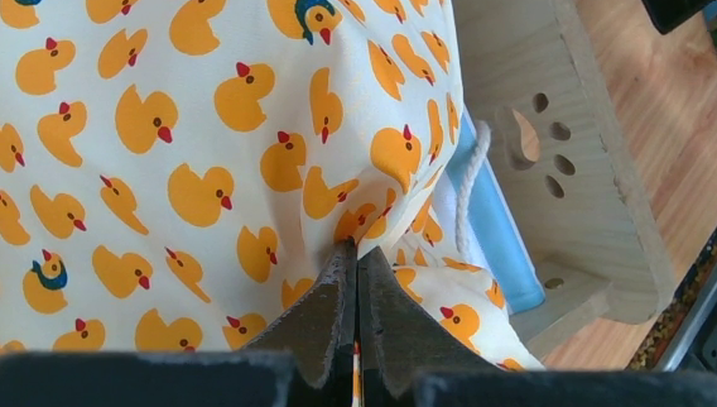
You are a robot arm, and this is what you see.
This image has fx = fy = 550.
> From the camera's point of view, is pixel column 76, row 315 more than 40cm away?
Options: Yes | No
No
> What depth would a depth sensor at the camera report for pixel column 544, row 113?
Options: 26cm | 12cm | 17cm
26cm
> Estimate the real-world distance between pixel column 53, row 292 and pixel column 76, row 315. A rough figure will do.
1cm
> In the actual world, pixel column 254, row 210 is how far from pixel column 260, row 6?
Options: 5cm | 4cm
5cm
